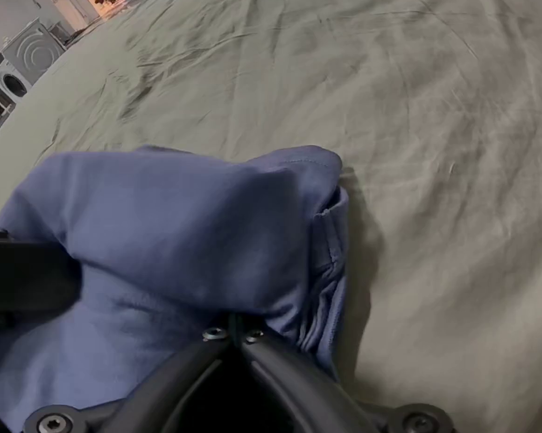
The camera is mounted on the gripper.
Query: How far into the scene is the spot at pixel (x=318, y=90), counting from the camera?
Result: 16.1 cm
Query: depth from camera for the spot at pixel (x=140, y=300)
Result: 9.7 cm
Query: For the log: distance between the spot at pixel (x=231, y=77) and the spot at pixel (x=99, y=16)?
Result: 804.5 cm
